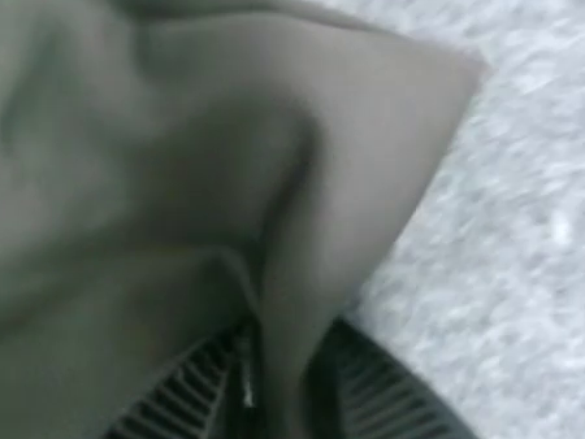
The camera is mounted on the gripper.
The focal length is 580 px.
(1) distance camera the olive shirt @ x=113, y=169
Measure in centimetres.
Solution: The distance between the lens and the olive shirt @ x=113, y=169 is 13.3cm.
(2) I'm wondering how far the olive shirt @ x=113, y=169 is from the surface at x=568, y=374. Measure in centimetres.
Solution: The Euclidean distance from the surface at x=568, y=374 to the olive shirt @ x=113, y=169 measures 10.4cm.
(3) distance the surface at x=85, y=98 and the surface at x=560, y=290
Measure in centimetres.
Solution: distance from the surface at x=85, y=98 to the surface at x=560, y=290 is roughly 11.1cm
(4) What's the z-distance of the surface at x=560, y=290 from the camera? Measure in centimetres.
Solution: The surface at x=560, y=290 has a depth from the camera of 11.4cm.
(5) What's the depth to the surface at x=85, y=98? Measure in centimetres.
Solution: The camera is separated from the surface at x=85, y=98 by 13.7cm.
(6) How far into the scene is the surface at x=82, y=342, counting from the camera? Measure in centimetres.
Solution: From where the picture was taken, the surface at x=82, y=342 is about 13.1cm away.
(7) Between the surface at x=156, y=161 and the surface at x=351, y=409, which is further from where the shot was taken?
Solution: From the camera's viewpoint, the farther of the surface at x=351, y=409 and the surface at x=156, y=161 is the surface at x=156, y=161.
